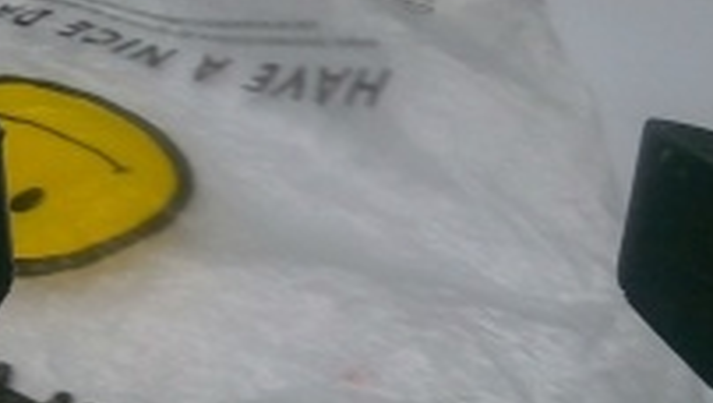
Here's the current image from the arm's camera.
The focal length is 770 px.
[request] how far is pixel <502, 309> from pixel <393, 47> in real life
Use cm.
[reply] 12.8
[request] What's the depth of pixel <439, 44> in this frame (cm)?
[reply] 31.3
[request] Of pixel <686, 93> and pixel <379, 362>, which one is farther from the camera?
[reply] pixel <686, 93>
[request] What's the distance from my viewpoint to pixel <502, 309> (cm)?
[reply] 22.3
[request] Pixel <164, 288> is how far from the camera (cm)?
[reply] 22.0
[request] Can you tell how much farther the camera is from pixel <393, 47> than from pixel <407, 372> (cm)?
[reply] 10.1
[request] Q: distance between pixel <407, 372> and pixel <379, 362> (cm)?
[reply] 0.8
